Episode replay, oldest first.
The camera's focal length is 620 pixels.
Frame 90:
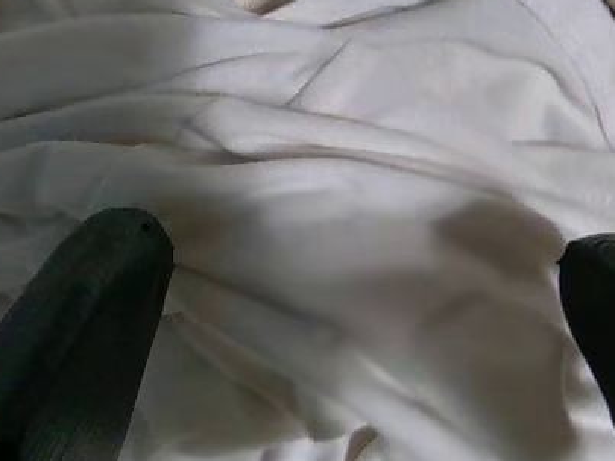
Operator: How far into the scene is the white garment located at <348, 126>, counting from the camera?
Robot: 0.110 meters, roughly.
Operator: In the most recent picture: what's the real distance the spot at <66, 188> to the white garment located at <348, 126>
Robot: 0.052 meters or so.
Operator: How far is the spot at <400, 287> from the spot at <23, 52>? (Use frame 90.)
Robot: 0.082 meters or so.
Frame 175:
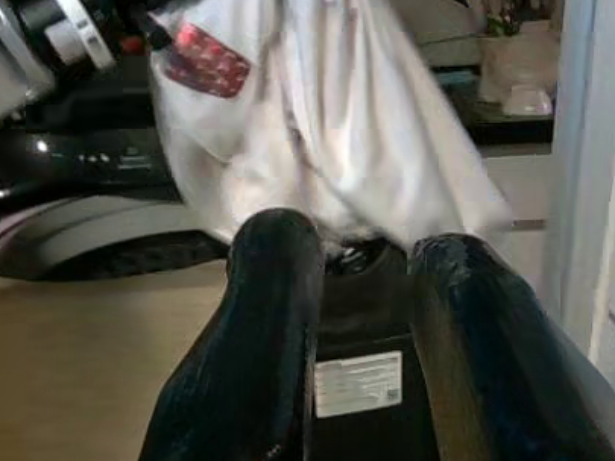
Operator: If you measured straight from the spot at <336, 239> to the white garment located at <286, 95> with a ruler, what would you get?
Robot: approx 0.107 meters
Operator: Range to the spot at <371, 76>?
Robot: Around 0.359 meters.
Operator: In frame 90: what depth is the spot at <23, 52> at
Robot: 0.114 meters.
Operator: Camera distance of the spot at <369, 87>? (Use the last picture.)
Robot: It's about 0.361 meters away.
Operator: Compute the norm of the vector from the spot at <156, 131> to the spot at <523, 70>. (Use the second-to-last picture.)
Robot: I get 0.073 meters.
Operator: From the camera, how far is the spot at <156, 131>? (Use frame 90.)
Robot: It's 0.110 meters away.
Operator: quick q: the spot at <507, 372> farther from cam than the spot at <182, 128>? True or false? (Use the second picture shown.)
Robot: false
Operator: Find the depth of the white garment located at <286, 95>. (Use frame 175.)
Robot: Around 0.370 meters.
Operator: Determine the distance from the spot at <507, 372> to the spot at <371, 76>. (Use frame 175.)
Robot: It comes to 0.312 meters.
